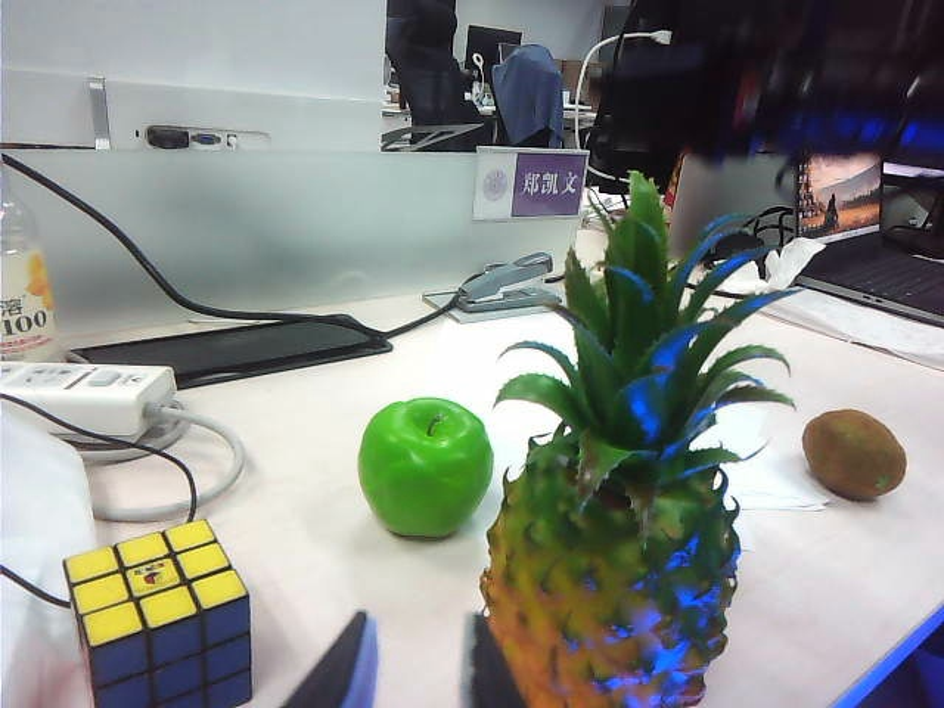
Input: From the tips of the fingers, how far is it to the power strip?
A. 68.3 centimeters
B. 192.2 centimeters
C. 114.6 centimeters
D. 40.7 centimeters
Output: D
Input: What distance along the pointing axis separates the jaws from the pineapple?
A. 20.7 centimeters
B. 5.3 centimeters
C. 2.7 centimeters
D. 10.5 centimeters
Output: D
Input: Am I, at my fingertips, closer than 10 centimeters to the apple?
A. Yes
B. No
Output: B
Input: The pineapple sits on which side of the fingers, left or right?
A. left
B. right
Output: B
